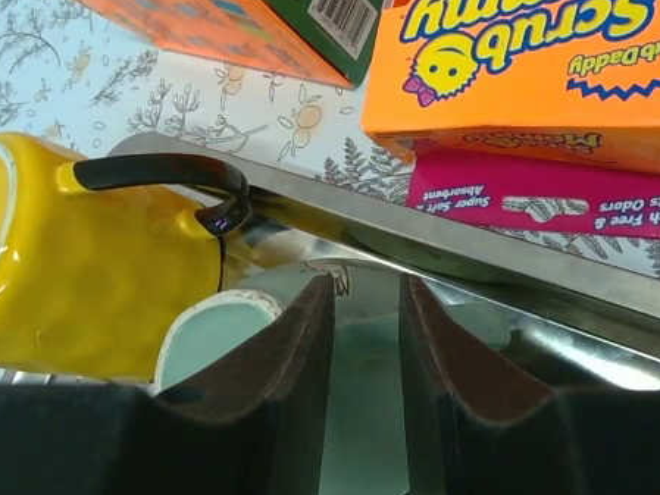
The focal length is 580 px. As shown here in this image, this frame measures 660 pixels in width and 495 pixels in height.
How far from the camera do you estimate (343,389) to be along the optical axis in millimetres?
150

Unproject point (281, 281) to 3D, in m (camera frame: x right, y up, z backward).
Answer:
(-0.014, -0.010, -0.174)

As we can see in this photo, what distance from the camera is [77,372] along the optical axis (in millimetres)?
233

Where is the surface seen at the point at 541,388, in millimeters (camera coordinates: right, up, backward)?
(29, -19, -78)

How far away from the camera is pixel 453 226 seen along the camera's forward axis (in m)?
0.189

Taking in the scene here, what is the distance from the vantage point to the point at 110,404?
3.6cm

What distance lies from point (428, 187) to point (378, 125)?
3.8cm

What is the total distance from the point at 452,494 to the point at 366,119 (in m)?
0.141

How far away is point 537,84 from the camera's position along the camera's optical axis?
15.3cm

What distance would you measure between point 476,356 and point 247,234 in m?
0.172

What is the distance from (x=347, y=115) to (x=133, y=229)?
0.096m

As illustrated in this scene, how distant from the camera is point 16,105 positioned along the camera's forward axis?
397 millimetres

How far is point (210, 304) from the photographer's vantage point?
0.168 metres

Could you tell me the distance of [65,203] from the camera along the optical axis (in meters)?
0.197

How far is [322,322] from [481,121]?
78mm

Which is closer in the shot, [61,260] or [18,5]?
[61,260]

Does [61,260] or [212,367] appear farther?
[61,260]

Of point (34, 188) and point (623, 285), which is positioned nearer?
point (623, 285)

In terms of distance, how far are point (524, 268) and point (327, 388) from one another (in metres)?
0.075

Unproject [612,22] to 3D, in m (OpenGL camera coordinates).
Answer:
(0.075, 0.060, -0.144)

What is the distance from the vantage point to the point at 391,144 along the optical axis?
0.192 metres

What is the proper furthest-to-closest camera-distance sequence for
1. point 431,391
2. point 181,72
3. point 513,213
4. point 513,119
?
point 181,72 → point 513,213 → point 513,119 → point 431,391

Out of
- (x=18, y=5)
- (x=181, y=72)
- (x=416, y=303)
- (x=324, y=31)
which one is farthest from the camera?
(x=18, y=5)
